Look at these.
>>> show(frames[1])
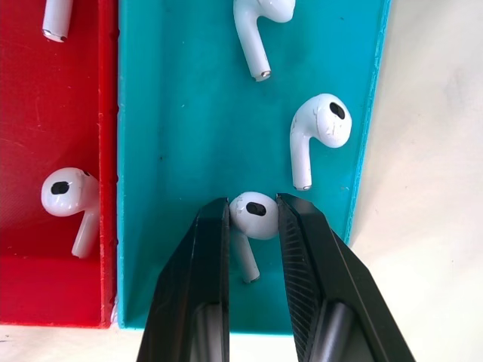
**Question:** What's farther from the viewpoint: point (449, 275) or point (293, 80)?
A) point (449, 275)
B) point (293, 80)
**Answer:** A

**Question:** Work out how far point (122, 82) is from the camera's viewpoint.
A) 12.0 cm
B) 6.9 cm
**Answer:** B

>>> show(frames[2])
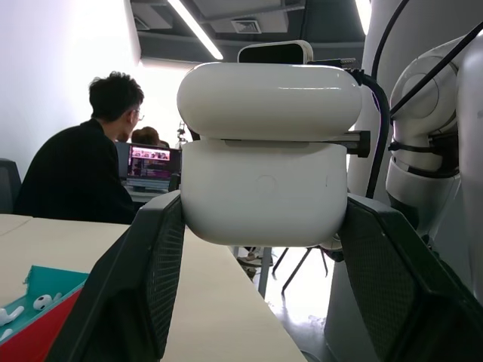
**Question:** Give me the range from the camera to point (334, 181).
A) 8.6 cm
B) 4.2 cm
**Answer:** A

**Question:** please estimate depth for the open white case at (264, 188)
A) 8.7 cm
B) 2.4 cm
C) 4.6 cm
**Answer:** A

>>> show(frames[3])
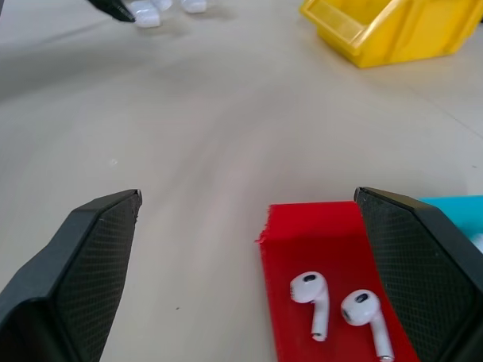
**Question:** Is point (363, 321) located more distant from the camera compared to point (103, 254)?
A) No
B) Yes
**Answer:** B

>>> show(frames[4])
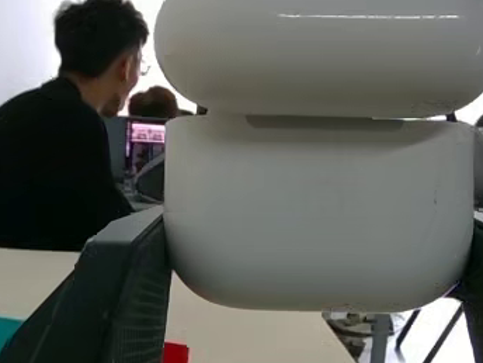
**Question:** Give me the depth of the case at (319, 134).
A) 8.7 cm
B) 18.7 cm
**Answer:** A

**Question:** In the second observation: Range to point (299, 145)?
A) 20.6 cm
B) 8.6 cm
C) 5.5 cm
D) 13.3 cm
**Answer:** B

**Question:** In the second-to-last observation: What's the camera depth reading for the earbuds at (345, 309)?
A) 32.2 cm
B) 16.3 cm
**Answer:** B

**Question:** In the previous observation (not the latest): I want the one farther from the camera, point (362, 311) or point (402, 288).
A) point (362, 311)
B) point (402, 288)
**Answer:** A

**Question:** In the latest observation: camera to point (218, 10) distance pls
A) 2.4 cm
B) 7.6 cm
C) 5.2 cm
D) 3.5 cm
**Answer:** B

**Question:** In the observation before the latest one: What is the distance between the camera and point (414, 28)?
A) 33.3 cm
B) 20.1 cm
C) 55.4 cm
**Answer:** A

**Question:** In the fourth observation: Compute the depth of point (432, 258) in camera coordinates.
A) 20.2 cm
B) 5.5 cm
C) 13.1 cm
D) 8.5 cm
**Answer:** D

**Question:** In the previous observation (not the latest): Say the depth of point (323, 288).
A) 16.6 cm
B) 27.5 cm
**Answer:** A

